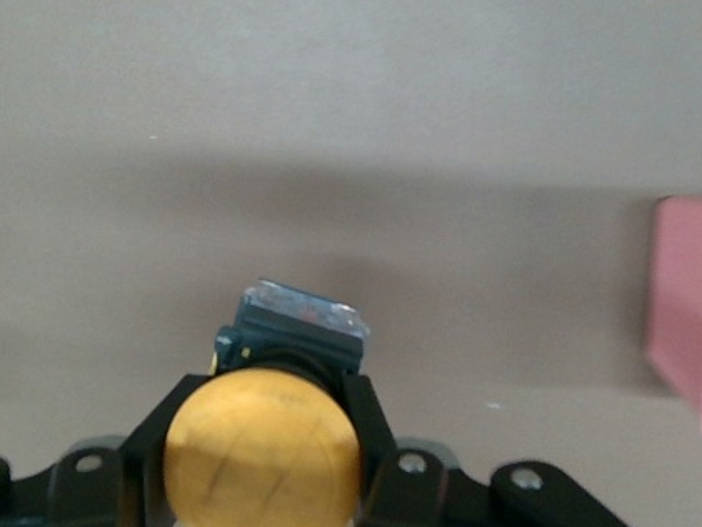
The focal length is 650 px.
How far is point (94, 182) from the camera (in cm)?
34.3
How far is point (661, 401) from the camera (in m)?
0.359
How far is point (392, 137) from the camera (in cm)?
34.1
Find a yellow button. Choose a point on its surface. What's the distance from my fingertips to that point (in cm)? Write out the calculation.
Where the fingertips would meet: pixel (278, 412), depth: about 16.4 cm
Yellow button: pixel (262, 457), depth: about 12.2 cm
Ahead = object depth - fingertip depth = 12.2 - 16.4 = -4.2 cm
Right of the fingertips: about 0.0 cm
Down from the fingertips: about -0.7 cm
Straight-line distance = sqrt(ahead^2 + right^2 + down^2) = sqrt((-4.2)^2 + 0.0^2 + (-0.7)^2) = 4.3 cm
